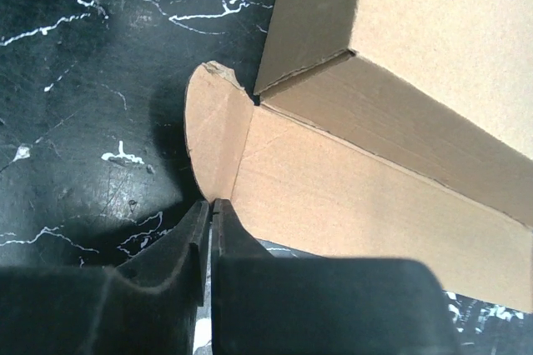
Prompt: For the box at <401, 154>, what's the left/right correction for the gripper (centimetres)? A rough figure will do.
Response: right 10 centimeters

Prompt: Along the approach axis only, how far from the fingertips to the box at <401, 154> (centimetres)? A rough figure will do.
Response: roughly 4 centimeters

